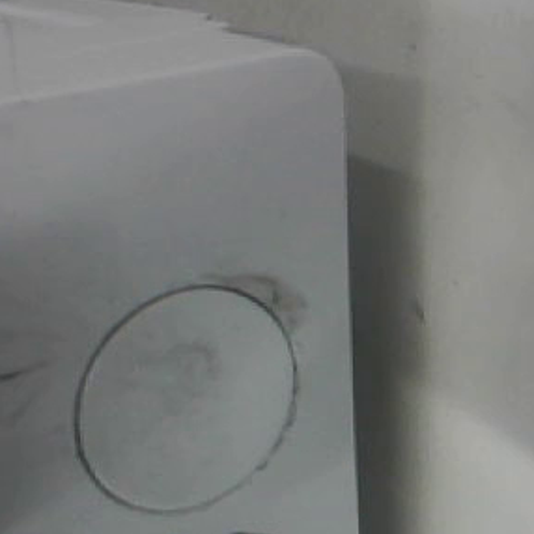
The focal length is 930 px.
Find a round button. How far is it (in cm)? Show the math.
Position in the image: (185, 398)
Endpoints: (90, 471), (283, 327)
Size in pixels = √((283 − 90)² + (471 − 327)²) = 241 px
True size ≈ 3.5 cm
Depth = focal length × true size / size in pixels = 930 × 3.5 / 241 = 13.5 cm
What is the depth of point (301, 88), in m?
0.127
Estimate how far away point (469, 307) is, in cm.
14.6
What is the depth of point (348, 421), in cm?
15.1
